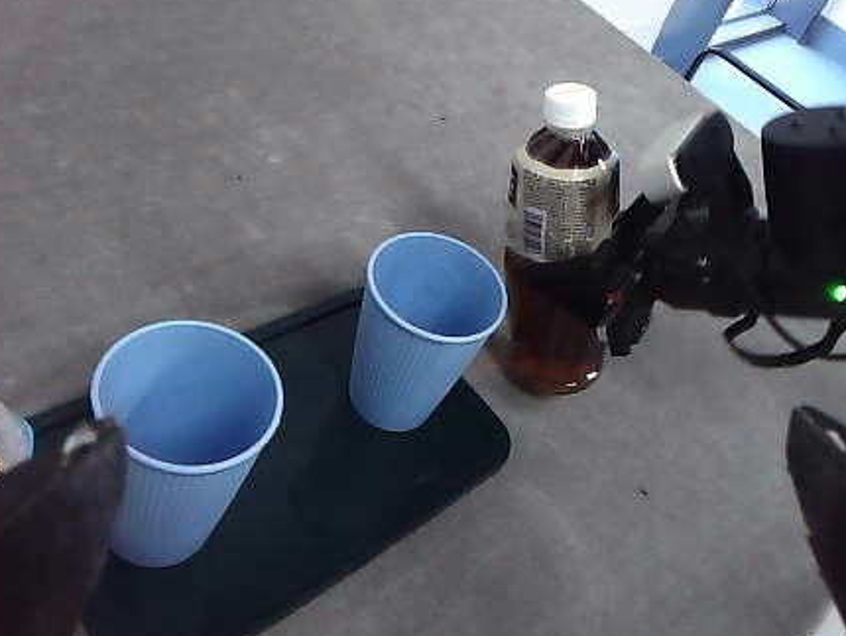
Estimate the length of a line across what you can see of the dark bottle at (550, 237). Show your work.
Physical size ≈ 5.8 cm
Edge pixels: (509, 234), (601, 241)
Size in the image = √((601 − 509)² + (241 − 234)²) = 92 px
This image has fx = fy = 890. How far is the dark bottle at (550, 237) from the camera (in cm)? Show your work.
Depth = focal length × physical size ÷ size in the image = 890 × 5.8 ÷ 92 = 56.1 cm
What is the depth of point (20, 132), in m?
0.65
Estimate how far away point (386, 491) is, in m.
0.53
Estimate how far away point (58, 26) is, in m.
0.76
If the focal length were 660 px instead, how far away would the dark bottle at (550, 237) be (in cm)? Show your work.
Depth = focal length × physical size ÷ size in the image = 660 × 5.8 ÷ 92 = 41.6 cm
